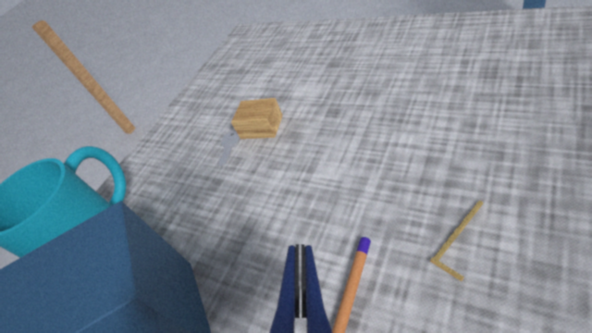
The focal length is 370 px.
Input: The surface at (480, 0) closer than the pen at (351, 286)?
A. No B. Yes
Output: A
Input: The block at (257, 118) nearer to the lens than the hex key at (451, 240)?
A. No B. Yes
Output: A
Input: How far apart, point to point, are the surface at (97, 94) and the block at (257, 118)?
A. 0.92 m B. 0.60 m C. 1.42 m
Output: C
Input: Work out how far the mug at (59, 207) is from the camera's viewpoint.
A. 0.12 m B. 0.25 m
Output: B
Input: Which object, the surface at (474, 30) or the surface at (53, 207), has more distance to the camera?
A. the surface at (53, 207) B. the surface at (474, 30)
Output: B
Input: Please tell me the depth of the surface at (202, 157) as seen from the camera.
A. 0.37 m B. 0.19 m
Output: A
Input: Is the surface at (51, 141) less than 3.9 m from the camera?
A. Yes B. No
Output: A
Input: Depth check: which is nearer the camera, the surface at (97, 94) or the surface at (309, 80)?
A. the surface at (309, 80) B. the surface at (97, 94)
Output: A
